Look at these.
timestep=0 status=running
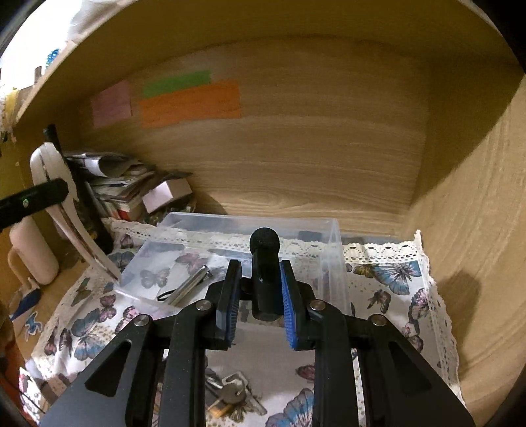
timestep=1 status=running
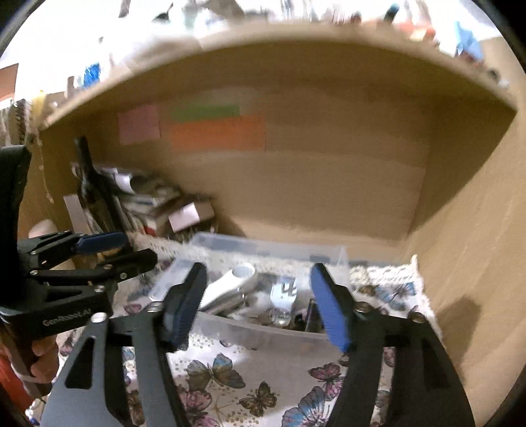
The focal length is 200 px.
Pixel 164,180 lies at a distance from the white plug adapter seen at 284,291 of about 35.7 cm.
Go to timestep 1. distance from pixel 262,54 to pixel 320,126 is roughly 19.6 cm
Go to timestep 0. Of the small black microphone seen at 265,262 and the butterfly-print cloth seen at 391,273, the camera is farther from the butterfly-print cloth.
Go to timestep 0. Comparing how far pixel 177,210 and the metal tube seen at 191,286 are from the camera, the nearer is the metal tube seen at 191,286.
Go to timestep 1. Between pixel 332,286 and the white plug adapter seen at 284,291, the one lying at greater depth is the white plug adapter seen at 284,291.
